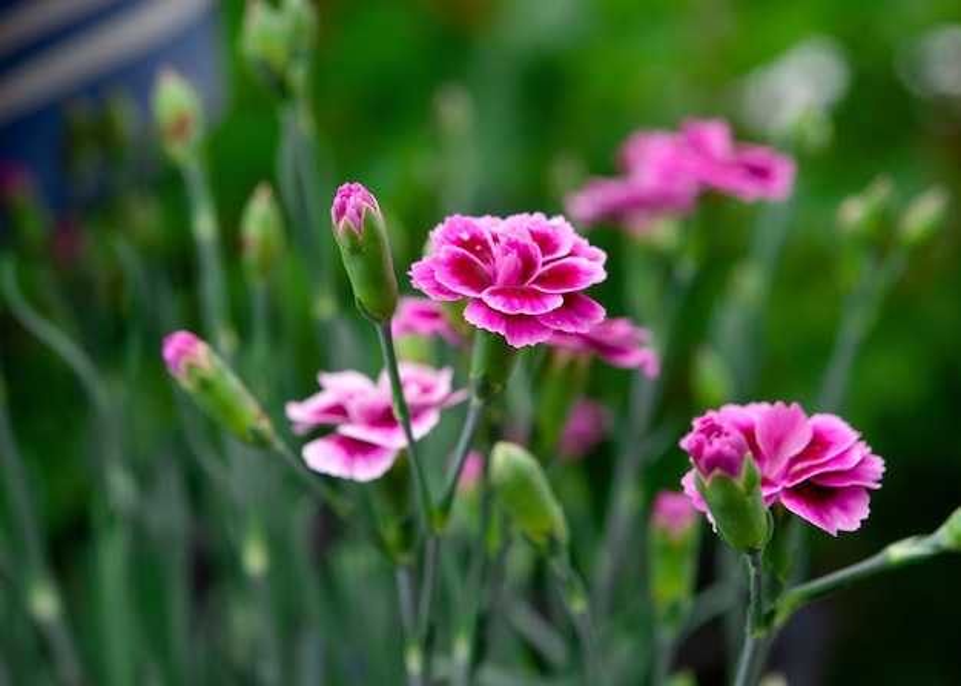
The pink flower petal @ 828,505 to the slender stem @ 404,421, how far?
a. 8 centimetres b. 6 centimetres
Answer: a
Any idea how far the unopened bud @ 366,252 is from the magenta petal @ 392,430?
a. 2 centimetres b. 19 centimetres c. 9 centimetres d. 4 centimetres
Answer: d
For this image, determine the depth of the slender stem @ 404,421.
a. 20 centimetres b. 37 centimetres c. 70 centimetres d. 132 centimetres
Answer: b
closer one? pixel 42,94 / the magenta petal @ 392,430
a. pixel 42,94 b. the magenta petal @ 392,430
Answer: b
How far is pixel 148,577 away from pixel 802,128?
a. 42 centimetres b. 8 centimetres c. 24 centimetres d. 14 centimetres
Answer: c
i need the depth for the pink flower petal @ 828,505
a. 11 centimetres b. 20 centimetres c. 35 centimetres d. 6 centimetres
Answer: c
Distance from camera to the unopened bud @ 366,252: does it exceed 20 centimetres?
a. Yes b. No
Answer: a
